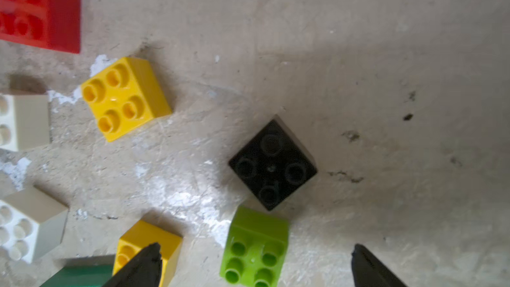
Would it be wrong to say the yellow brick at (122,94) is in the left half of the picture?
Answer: No
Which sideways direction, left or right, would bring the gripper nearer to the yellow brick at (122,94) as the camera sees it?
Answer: Left
